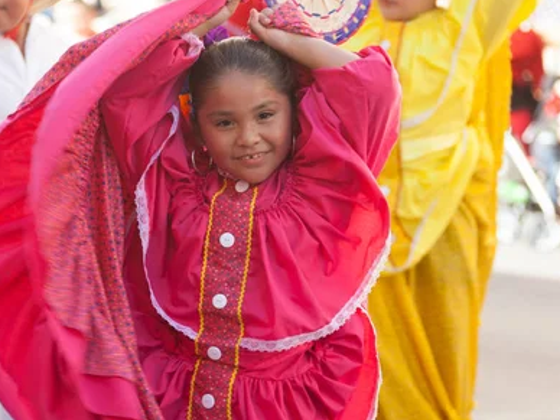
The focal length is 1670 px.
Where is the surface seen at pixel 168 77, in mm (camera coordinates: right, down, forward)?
(-245, -290, 3648)

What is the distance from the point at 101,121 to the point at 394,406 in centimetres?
234

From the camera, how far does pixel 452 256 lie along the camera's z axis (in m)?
5.75

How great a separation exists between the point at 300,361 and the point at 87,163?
668 millimetres

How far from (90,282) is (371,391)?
79cm

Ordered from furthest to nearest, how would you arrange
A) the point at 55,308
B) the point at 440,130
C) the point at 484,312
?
the point at 484,312
the point at 440,130
the point at 55,308

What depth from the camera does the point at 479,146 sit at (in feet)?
19.0

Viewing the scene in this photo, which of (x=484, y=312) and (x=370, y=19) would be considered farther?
(x=484, y=312)

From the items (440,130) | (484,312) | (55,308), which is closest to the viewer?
(55,308)

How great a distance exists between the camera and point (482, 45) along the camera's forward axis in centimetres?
572

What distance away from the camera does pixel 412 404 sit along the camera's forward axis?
18.6 ft

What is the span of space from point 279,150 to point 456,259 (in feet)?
6.95

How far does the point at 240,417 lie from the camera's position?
3.68 metres

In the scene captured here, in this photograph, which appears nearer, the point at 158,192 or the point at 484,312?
the point at 158,192

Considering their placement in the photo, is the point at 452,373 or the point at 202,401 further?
the point at 452,373

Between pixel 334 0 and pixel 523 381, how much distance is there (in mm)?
4647

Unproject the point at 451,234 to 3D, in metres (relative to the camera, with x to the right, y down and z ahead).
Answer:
(0.59, 0.08, 5.75)

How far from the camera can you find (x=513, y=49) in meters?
14.5

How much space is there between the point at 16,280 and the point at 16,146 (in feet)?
0.96

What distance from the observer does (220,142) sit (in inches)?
145

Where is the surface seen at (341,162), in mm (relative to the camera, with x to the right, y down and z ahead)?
(137, -106, 3722)

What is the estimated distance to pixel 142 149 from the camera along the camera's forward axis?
371 cm

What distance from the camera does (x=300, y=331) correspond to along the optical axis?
368cm
